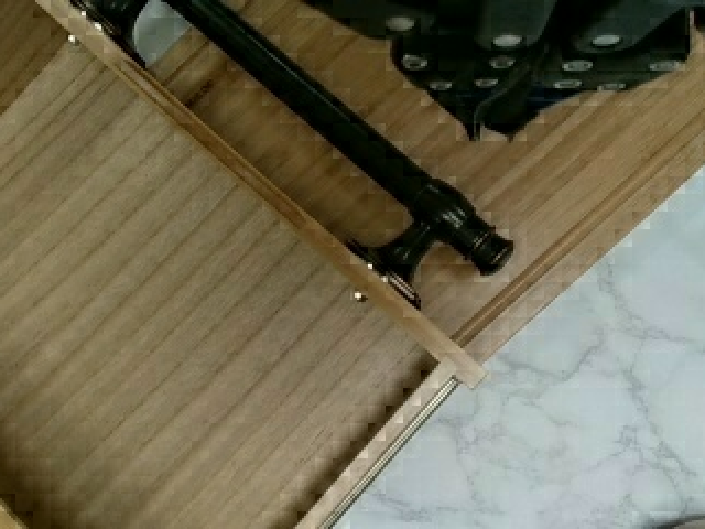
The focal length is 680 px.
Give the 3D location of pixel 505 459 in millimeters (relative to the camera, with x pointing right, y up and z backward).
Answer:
(94, -120, -419)

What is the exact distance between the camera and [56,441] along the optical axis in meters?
0.440

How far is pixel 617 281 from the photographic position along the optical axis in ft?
1.380

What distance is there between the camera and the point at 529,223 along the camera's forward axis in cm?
41.6

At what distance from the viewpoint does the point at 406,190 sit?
1.201 ft

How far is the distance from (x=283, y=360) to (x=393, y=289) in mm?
120

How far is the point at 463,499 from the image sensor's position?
1.378 ft

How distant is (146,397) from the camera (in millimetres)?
435

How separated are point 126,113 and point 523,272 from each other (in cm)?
28.0

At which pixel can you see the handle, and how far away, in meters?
(338, 122), 0.377 meters

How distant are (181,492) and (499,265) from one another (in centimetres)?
24.1

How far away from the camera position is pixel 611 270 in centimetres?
42.2

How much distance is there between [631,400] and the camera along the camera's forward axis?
412mm

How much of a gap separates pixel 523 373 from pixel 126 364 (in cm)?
25.2

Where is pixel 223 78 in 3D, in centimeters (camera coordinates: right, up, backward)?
(-8.6, 12.5, -45.5)

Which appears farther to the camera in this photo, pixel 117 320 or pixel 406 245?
pixel 117 320

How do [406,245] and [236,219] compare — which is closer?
[406,245]
